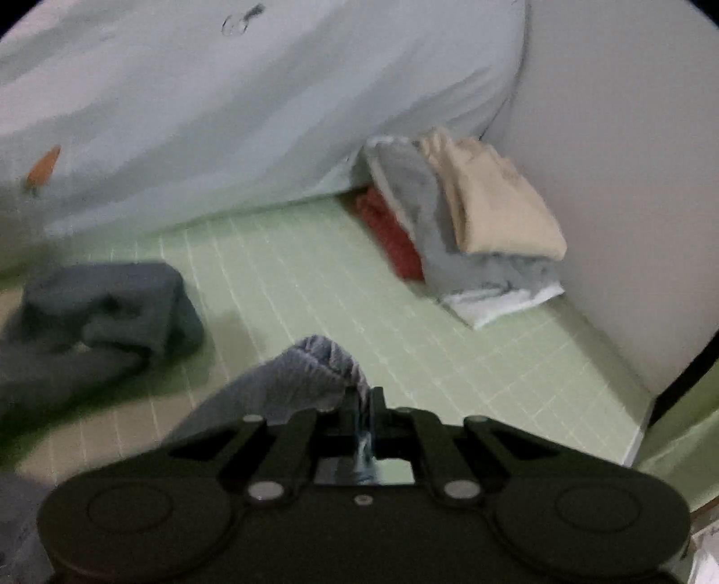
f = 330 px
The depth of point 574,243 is 0.502m.
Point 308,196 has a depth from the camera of 0.540m.
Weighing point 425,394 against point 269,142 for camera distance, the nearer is point 425,394.
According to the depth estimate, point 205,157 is 0.357m from the camera.
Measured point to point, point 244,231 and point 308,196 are 0.134m apart.
